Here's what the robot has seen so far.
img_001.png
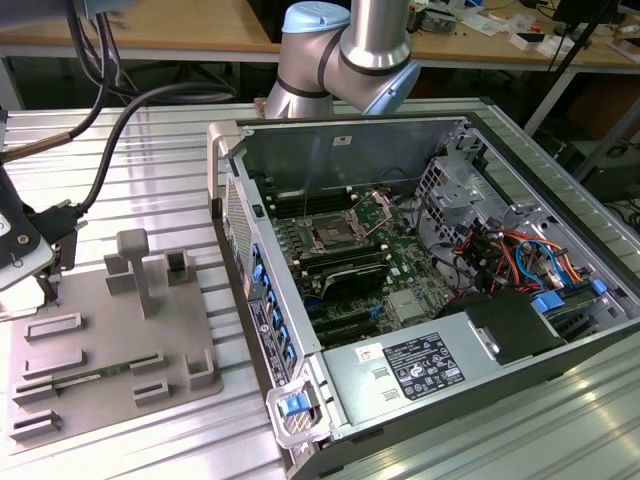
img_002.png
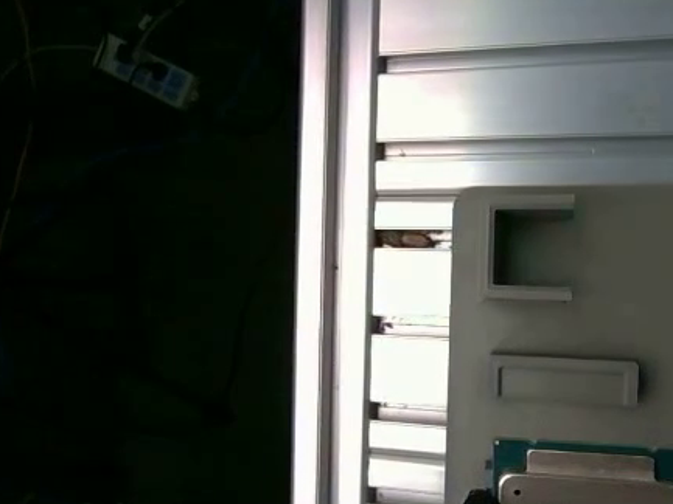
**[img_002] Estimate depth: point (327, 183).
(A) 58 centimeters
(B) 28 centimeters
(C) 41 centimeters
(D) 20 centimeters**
B

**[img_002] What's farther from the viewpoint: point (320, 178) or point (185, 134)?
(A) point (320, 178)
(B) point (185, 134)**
B

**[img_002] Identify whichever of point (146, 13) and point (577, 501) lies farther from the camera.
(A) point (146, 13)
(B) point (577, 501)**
A

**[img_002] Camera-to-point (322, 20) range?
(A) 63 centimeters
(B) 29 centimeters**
B

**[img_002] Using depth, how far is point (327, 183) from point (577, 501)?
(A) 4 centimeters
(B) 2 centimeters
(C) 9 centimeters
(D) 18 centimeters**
D

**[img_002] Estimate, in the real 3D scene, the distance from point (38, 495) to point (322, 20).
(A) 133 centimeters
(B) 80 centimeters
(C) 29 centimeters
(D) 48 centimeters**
A

